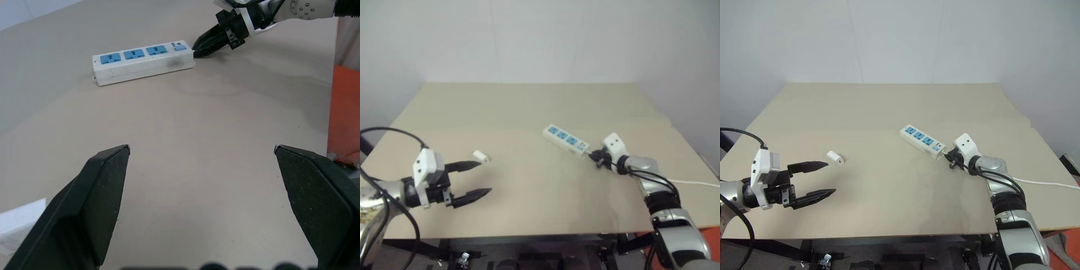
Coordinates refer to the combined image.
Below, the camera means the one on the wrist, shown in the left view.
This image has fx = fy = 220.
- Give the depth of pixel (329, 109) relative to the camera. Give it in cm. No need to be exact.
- Pixel (329, 109) has a depth from the camera of 32 centimeters.
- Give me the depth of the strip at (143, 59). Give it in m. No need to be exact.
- The distance between the lens and the strip at (143, 59) is 0.37 meters.
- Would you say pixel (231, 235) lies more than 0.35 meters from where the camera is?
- no
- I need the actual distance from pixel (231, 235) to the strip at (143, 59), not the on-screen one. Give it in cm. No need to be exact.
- A straight line from pixel (231, 235) to the strip at (143, 59) would be 29 centimeters long.
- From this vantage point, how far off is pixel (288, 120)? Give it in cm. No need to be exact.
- In camera coordinates, pixel (288, 120) has a depth of 30 centimeters.
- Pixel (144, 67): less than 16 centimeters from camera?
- no
